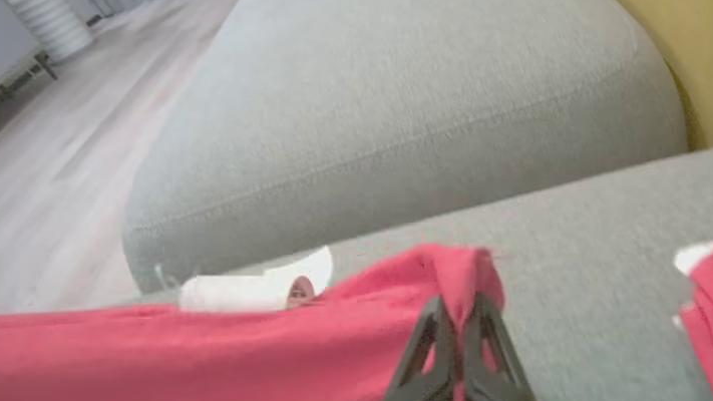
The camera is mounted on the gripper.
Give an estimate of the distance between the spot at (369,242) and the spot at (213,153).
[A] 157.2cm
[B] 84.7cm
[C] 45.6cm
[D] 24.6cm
D
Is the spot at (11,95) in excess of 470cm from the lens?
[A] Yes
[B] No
B
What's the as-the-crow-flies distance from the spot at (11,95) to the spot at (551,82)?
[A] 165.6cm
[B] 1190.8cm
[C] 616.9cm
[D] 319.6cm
D
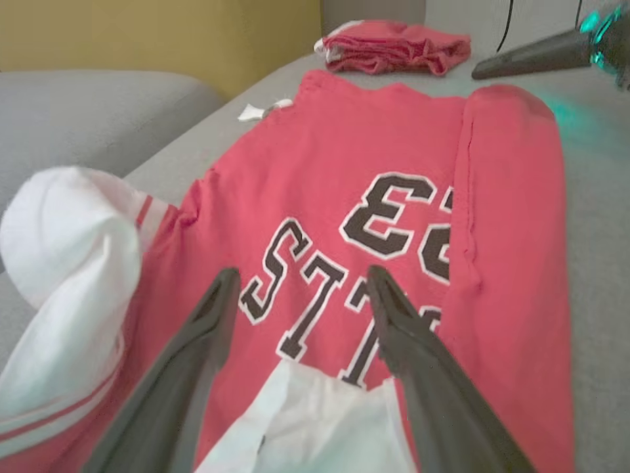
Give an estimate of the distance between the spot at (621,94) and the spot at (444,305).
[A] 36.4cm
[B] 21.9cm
A
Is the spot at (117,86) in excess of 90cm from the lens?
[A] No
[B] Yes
A
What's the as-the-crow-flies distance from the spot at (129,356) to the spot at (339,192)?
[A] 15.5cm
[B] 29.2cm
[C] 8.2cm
A
